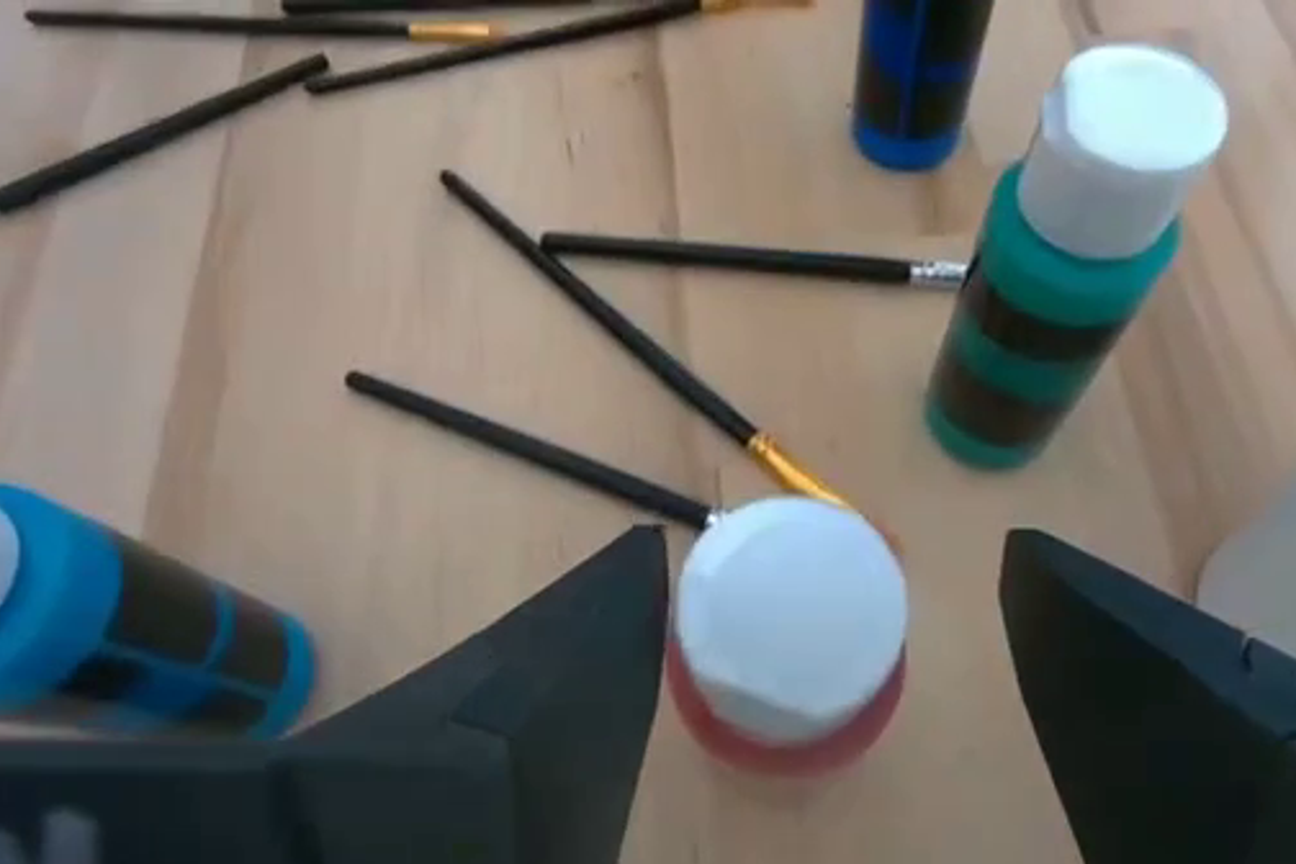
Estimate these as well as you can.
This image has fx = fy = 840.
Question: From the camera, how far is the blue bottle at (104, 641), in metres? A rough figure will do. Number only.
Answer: 0.13

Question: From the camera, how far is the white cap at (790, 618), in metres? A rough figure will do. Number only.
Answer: 0.09

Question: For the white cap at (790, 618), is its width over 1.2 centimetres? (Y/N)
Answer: Y.

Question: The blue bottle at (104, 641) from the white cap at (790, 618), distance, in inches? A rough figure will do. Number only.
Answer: 4

